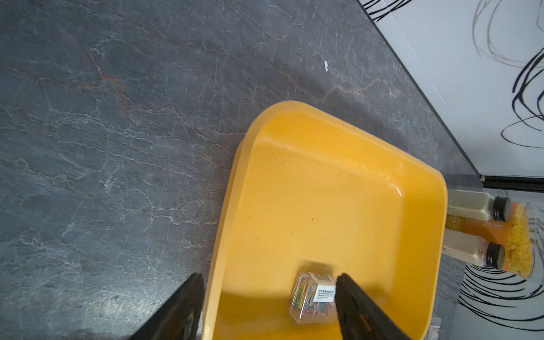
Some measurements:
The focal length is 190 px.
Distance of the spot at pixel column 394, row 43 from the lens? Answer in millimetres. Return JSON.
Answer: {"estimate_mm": 362}
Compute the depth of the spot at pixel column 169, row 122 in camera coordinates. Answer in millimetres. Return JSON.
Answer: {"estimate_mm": 181}
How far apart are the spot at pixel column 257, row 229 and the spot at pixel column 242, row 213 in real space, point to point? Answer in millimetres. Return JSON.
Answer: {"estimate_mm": 27}
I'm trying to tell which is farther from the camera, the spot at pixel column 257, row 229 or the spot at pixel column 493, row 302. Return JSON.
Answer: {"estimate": "spot at pixel column 493, row 302"}
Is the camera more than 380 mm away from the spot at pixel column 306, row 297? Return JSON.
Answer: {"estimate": false}
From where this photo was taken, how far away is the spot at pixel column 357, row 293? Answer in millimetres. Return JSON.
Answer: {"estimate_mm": 76}
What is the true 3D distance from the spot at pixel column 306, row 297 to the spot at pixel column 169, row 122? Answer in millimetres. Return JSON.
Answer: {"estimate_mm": 242}
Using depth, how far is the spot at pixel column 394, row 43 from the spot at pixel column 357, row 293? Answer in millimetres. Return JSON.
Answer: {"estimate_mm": 445}
